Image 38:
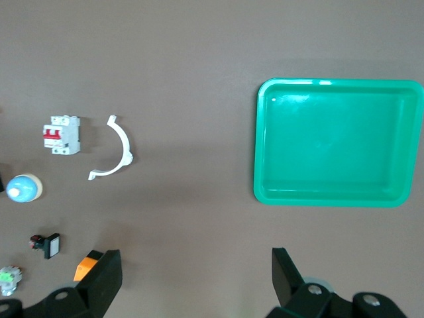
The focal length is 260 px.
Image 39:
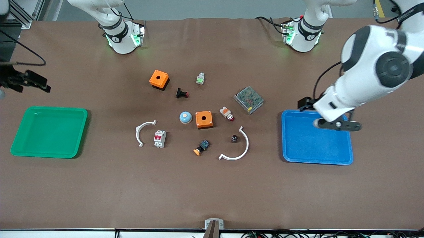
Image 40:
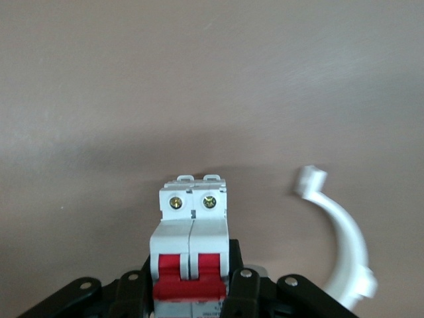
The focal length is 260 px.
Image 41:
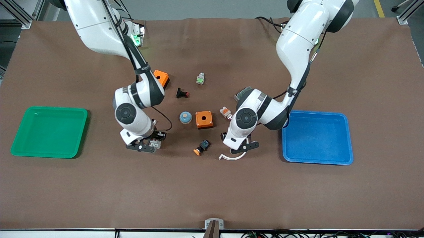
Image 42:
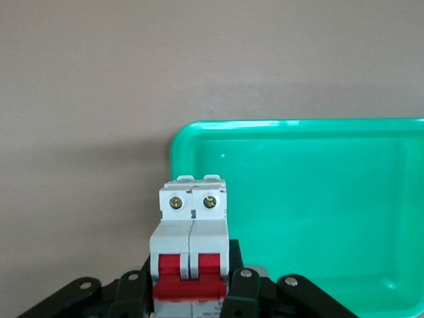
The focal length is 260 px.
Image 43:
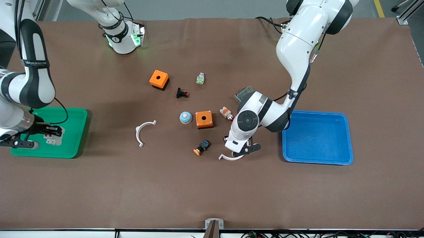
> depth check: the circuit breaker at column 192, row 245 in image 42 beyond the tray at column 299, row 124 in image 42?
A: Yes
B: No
B
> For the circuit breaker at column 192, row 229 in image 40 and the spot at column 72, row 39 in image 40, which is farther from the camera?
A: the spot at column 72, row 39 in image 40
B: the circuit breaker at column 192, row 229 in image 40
A
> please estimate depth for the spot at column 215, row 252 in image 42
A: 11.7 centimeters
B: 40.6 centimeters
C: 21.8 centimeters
A
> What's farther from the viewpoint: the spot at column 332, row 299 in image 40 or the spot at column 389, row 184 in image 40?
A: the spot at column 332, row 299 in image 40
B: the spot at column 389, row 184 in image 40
B
